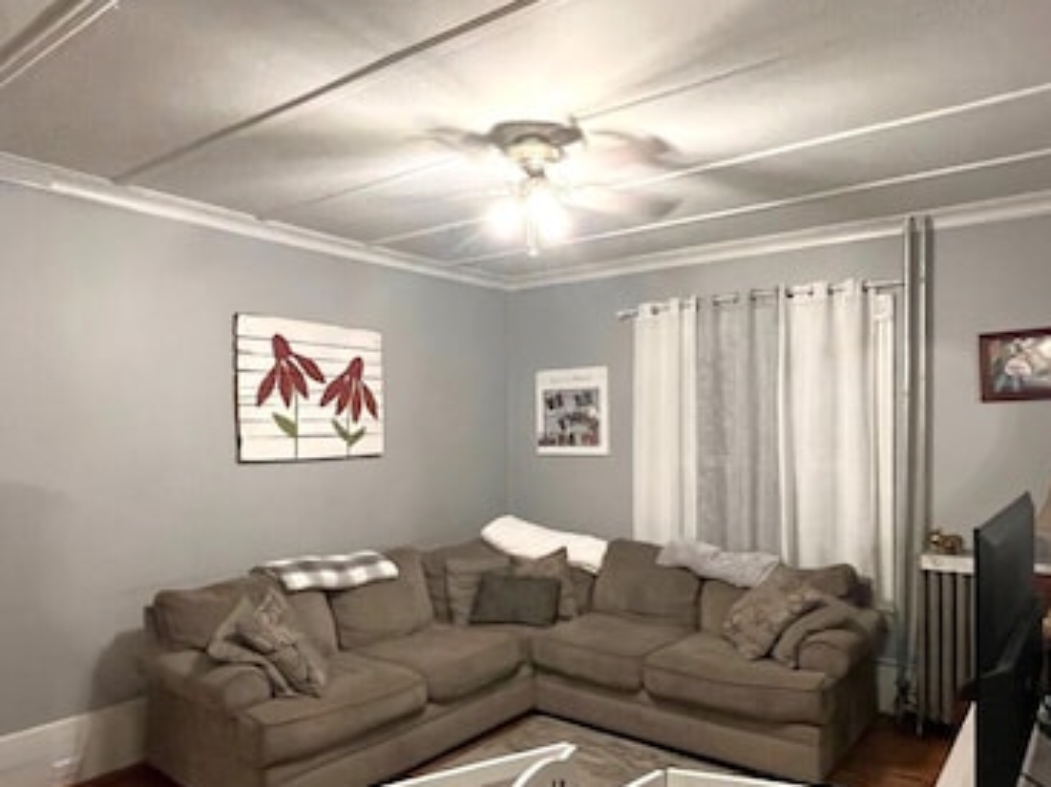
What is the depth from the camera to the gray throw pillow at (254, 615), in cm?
308.4
